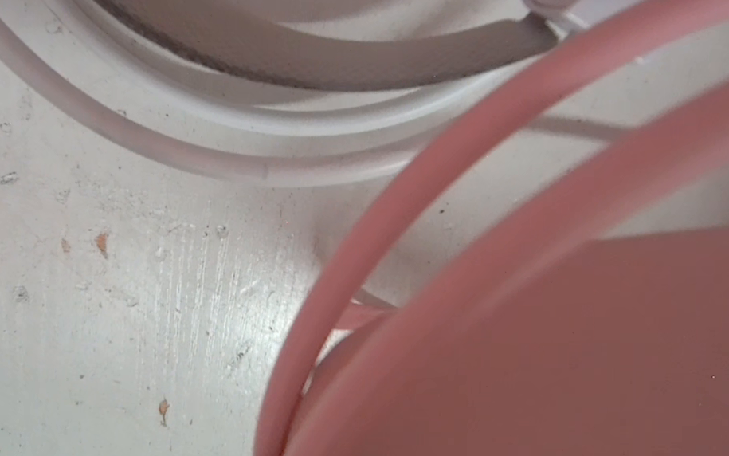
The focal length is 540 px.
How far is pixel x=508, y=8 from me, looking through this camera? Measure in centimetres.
approximately 15.5 cm
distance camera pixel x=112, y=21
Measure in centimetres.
approximately 13.9 cm
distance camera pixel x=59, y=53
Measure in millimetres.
approximately 141 mm
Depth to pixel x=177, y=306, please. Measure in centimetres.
approximately 17.4 cm
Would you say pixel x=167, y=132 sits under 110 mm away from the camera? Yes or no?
no
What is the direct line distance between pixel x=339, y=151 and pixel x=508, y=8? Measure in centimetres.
approximately 5.9 cm
